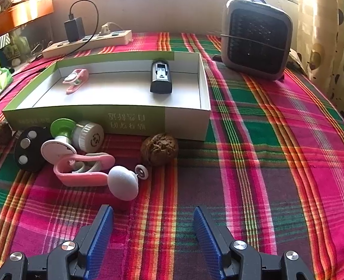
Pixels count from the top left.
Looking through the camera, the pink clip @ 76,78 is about 231 millimeters away.
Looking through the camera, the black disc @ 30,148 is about 136 millimeters away.
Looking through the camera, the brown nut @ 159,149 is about 135 millimeters away.
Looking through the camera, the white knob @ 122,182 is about 116 millimeters away.
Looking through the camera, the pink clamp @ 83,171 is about 130 millimeters away.
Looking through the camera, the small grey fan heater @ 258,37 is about 238 millimeters away.
